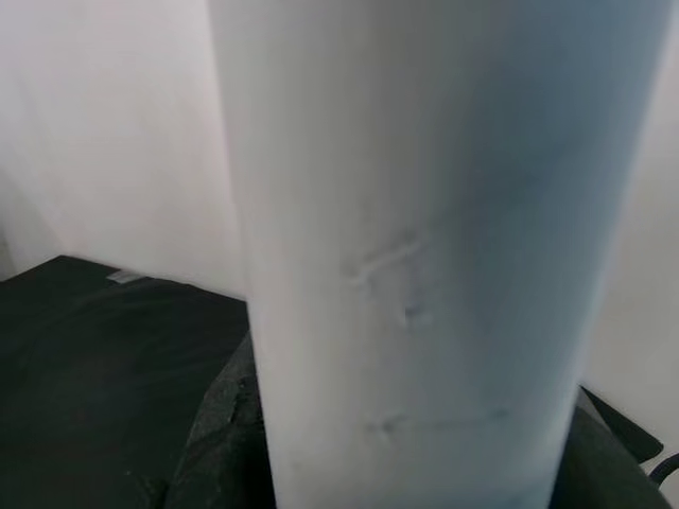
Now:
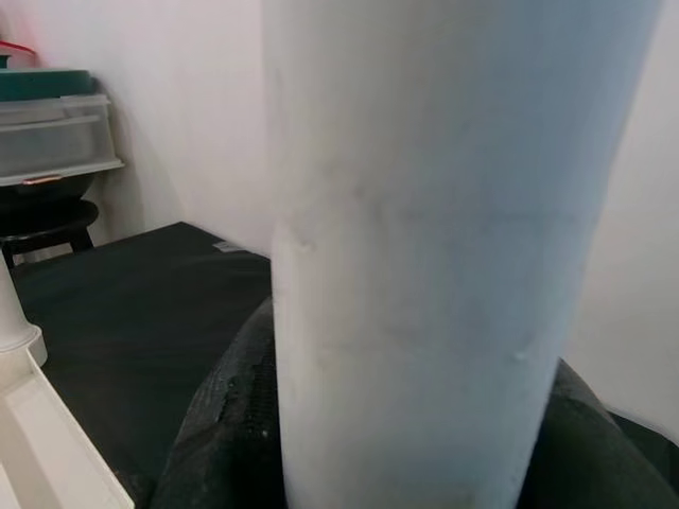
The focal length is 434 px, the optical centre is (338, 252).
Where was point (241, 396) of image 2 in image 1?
on the gripper
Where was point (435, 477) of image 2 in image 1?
out of view
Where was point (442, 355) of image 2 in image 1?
out of view
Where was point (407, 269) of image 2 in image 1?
out of view
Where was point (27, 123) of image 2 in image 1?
out of view
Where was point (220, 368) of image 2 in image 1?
on the gripper
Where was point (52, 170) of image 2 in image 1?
out of view
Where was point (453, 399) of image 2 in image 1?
out of view
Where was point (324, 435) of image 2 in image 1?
out of view
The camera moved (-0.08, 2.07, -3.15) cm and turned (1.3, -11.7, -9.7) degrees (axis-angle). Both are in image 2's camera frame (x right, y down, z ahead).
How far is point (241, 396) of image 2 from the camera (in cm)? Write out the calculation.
In image 1: it moves with the camera, so can't triangulate
Depth by eye: about 6.4 cm
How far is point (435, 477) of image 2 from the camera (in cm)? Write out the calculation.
In image 1: out of view, so can't triangulate
Depth by eye: about 5.7 cm
